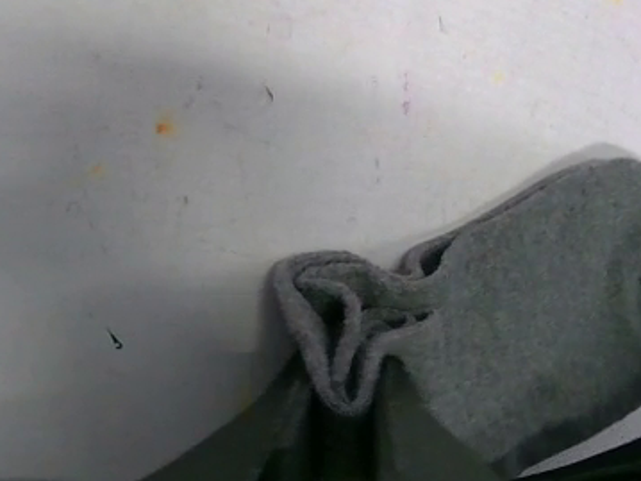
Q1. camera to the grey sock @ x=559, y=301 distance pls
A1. 19.8 centimeters

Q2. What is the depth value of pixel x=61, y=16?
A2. 11.4 centimeters

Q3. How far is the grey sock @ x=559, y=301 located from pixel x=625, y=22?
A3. 8.7 centimeters

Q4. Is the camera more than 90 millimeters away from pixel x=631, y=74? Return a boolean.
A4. true

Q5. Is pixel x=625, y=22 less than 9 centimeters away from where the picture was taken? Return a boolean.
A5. false

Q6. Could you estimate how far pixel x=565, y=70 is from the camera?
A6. 19.3 centimeters

